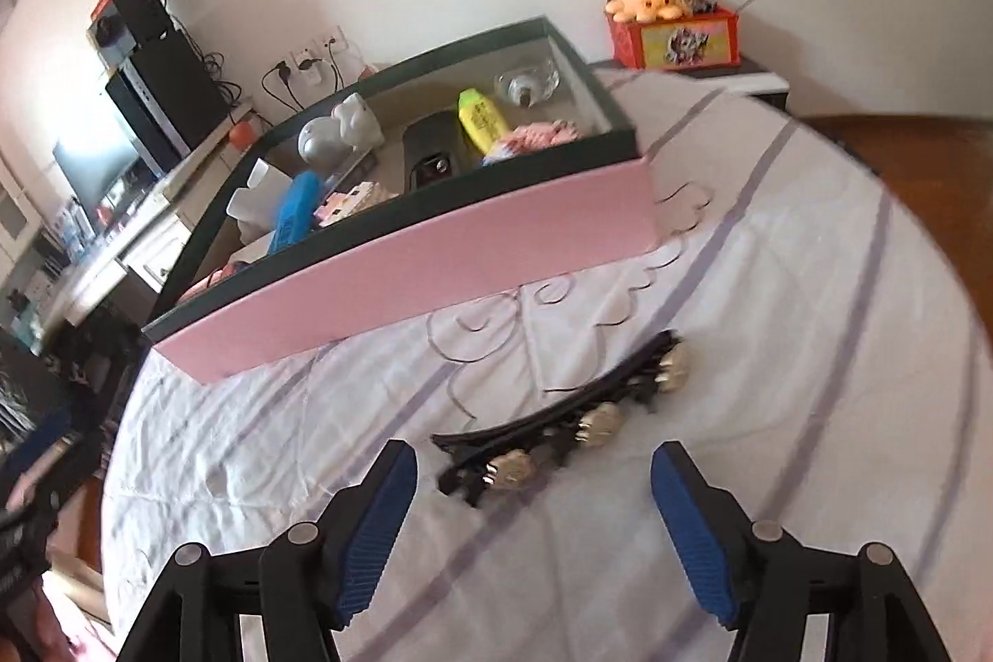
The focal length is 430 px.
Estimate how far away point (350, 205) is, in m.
0.210
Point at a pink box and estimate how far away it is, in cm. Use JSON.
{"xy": [429, 276], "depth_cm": 17.2}
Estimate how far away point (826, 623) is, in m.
0.078
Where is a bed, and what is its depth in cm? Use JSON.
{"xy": [782, 352], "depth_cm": 13.0}
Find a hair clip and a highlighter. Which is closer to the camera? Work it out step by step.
Hair clip: pixel (574, 421), depth ≈ 13.0 cm
Highlighter: pixel (481, 120), depth ≈ 25.6 cm
Compare the depths: 13.0 < 25.6
Closer: hair clip
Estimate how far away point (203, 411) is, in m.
0.199
